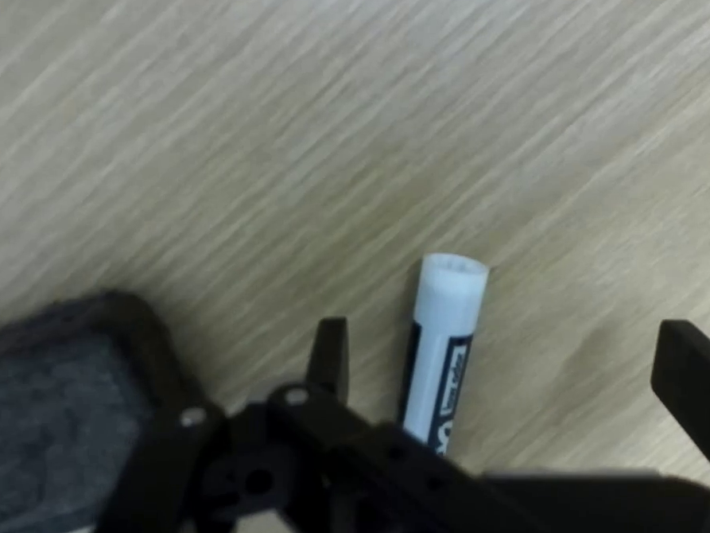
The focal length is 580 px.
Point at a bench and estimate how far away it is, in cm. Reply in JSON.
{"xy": [672, 148], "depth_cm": 16.9}
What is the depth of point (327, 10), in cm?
14.3
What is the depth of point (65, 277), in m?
0.152
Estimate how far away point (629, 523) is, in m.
0.085
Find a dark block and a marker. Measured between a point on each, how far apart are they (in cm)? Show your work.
Dark block: at (13, 433), depth: about 13.3 cm
Marker: at (451, 301), depth: about 15.6 cm
Difference across the image: about 10.7 cm
Depth difference = 15.6 - 13.3 = 2.3 cm
Straight-line distance = sqrt(difference across the image^2 + depth difference^2) = sqrt(10.7^2 + 2.3^2) = 10.9 cm
